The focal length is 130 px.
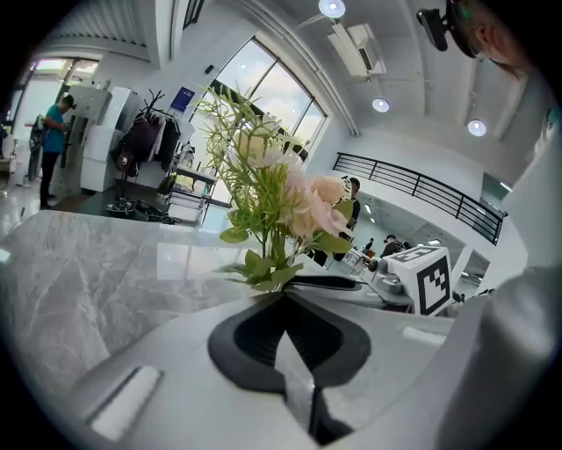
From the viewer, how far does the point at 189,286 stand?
0.24 metres

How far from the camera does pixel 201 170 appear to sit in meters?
2.03

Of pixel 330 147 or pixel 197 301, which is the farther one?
pixel 330 147

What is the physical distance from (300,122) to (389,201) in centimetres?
364.7

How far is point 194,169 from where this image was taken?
1.94 meters

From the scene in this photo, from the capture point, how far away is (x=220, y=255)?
406 mm

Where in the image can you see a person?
(53, 132)

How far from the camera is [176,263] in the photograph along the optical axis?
0.28 metres

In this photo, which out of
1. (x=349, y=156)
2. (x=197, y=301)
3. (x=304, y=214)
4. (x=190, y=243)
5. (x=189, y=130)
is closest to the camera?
(x=304, y=214)

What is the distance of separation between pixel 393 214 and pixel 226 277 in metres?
5.25

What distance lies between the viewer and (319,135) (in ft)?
13.14

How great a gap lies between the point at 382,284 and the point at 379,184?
4.76m

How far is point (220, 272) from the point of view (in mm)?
335

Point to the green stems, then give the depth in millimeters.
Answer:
(278, 255), 139 millimeters

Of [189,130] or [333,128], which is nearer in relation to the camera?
[189,130]

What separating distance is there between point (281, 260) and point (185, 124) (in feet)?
9.83

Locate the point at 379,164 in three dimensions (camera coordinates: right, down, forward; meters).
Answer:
(3.206, -2.063, 3.595)

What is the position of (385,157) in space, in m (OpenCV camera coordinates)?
(3.409, -2.296, 3.455)

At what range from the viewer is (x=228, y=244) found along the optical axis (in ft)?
1.60
